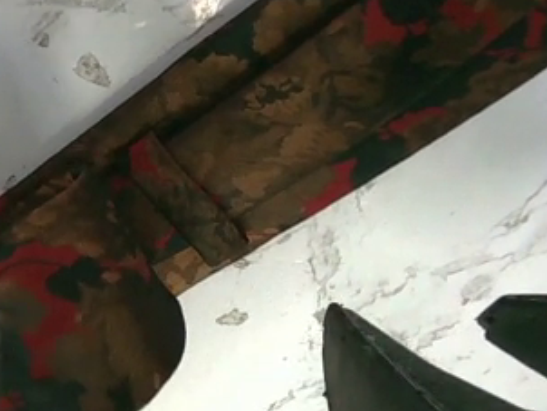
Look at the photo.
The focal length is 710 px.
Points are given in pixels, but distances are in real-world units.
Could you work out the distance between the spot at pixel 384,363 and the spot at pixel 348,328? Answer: 2.0 cm.
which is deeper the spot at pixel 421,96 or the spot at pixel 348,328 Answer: The spot at pixel 421,96.
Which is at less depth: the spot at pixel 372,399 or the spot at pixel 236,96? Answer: The spot at pixel 372,399.
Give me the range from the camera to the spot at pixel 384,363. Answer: 11.5 cm.
